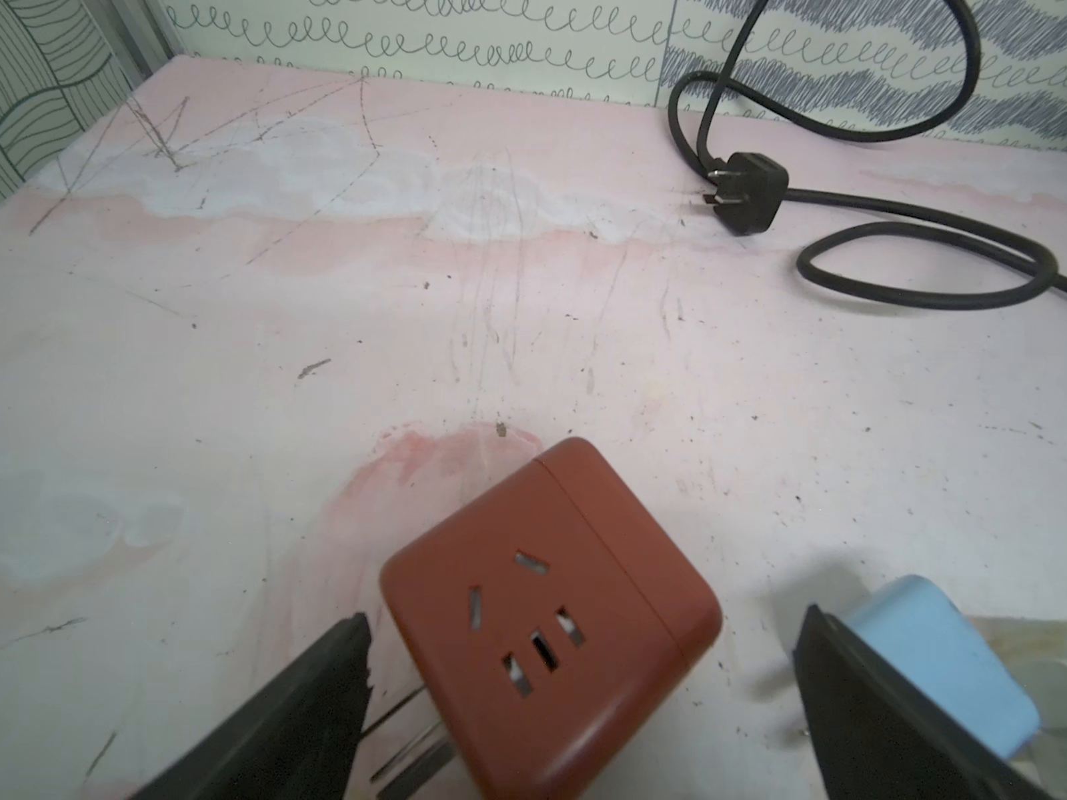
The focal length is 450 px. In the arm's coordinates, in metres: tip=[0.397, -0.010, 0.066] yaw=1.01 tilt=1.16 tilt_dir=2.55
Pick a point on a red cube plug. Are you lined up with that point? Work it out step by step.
Red cube plug: at (551, 623)
Where the gripper would land if lowered straight down: (586, 643)
Error right in the picture ≈ -0.008 m
Error up in the picture ≈ 0.001 m
Picture right, in the arm's axes = (cos(yaw), sin(yaw)) = (cos(1.01), sin(1.01)) = (0.532, 0.847)
Picture up, in the arm's axes = (-sin(yaw), cos(yaw)) = (-0.847, 0.532)
Move = error right * picture right + error up * picture up = -0.008 * (0.532, 0.847) + 0.001 * (-0.847, 0.532) = (-0.005, -0.006) m
Target = tip + move = (0.397, -0.010) + (-0.005, -0.006) = (0.392, -0.016) m
Length of the move = sqrt((-0.005)^2 + (-0.006)^2) = 0.008 m
Lined up (within 0.02 m)? 0.008 < 0.02, so yes
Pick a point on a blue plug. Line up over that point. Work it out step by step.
Blue plug: at (937, 665)
Where the gripper would land if lowered straight down: (586, 643)
Error right in the picture ≈ 0.098 m
Error up in the picture ≈ 0.001 m
Picture right, in the arm's axes = (cos(yaw), sin(yaw)) = (cos(1.01), sin(1.01)) = (0.532, 0.847)
Picture up, in the arm's axes = (-sin(yaw), cos(yaw)) = (-0.847, 0.532)
Move = error right * picture right + error up * picture up = 0.098 * (0.532, 0.847) + 0.001 * (-0.847, 0.532) = (0.051, 0.084) m
Target = tip + move = (0.397, -0.010) + (0.051, 0.084) = (0.448, 0.074) m
Length of the move = sqrt(0.051^2 + 0.084^2) = 0.098 m
Lined up to begin with (within 0.02 m)? 0.098 >= 0.02, so no
